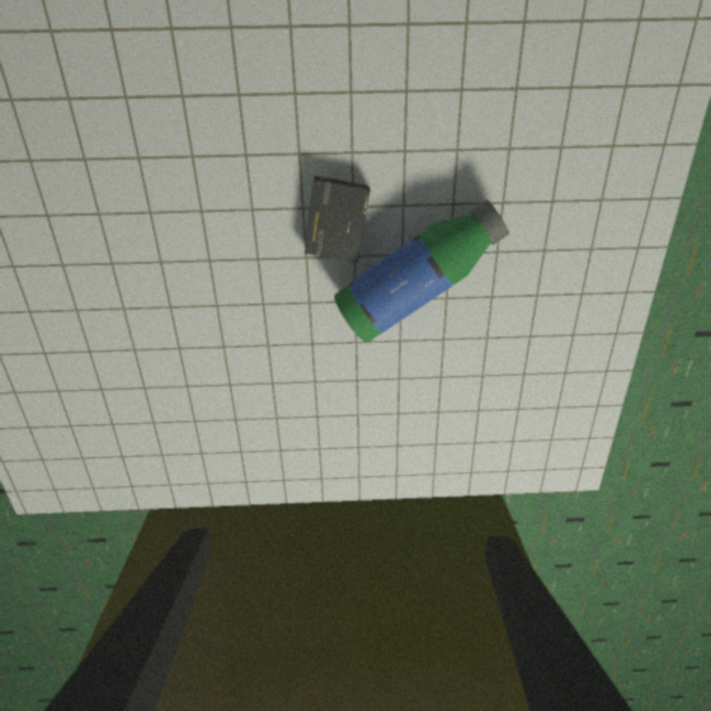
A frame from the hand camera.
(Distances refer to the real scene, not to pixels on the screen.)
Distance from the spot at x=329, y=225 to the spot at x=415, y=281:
7.4 centimetres
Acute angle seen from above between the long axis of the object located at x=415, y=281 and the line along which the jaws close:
38 degrees
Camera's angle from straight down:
28 degrees
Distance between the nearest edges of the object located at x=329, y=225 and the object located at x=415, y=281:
0.9 centimetres
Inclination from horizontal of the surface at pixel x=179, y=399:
0 degrees
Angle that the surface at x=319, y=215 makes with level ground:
0 degrees
